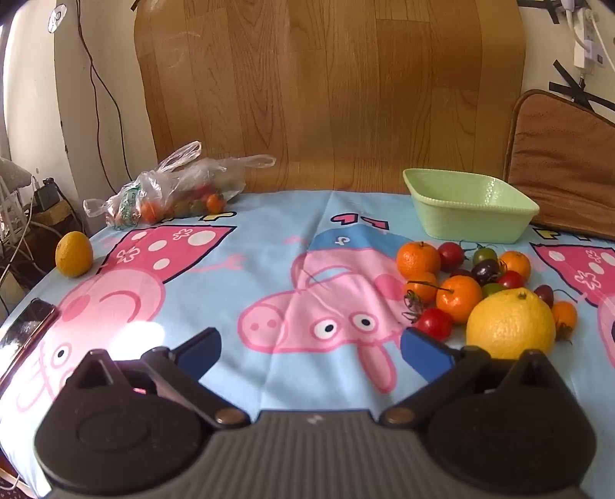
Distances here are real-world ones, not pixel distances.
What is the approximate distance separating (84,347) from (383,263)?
30.9cm

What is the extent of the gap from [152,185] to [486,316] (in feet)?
1.55

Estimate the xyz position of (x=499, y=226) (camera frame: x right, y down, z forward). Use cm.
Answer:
(21.6, -4.4, 28.4)

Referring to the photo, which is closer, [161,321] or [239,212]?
[161,321]

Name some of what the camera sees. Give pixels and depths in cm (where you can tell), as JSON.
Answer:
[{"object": "single yellow-orange fruit", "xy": [74, 254], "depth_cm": 28.7}, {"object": "phone", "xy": [25, 330]}, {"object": "empty light-green basket", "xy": [471, 205], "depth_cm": 27.4}, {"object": "big yellow citrus", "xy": [511, 324], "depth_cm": 13.6}, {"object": "brown cushion", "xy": [565, 161]}]

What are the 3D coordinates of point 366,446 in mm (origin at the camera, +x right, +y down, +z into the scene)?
(10, 37, 48)

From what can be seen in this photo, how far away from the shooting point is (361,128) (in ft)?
1.52

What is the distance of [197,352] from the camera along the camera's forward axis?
4.35 inches

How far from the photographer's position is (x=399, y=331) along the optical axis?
20.4cm

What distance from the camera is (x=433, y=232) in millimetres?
318

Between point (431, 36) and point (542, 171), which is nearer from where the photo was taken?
point (431, 36)

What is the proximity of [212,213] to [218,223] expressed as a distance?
51mm

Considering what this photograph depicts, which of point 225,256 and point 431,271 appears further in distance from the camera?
point 225,256

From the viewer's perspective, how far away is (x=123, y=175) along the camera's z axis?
584 mm

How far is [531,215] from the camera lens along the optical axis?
26.6 centimetres

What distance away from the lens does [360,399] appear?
0.526ft

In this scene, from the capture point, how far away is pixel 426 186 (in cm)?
42.0

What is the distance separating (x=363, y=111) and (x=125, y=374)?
0.49 meters
